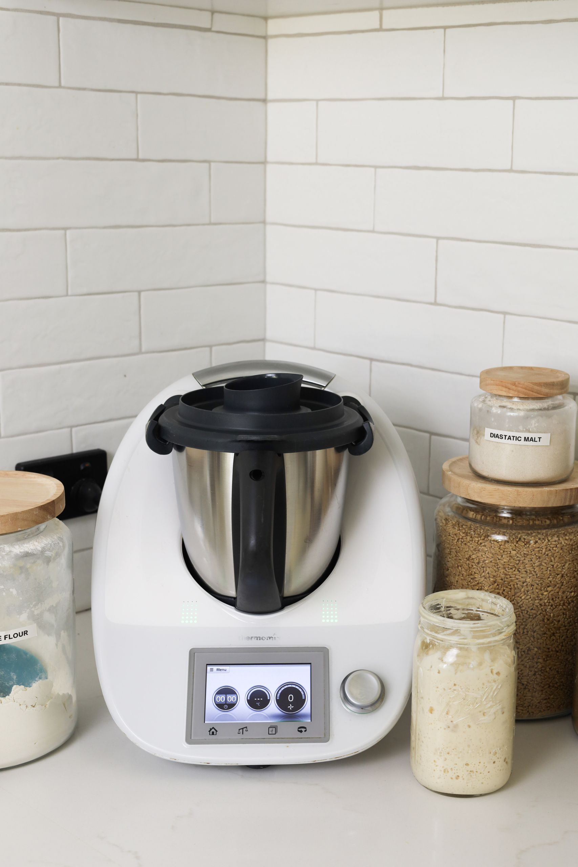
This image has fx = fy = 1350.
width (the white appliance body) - 1.1 feet
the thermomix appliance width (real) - 1.0 feet
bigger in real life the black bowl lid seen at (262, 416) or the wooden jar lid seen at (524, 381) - The black bowl lid
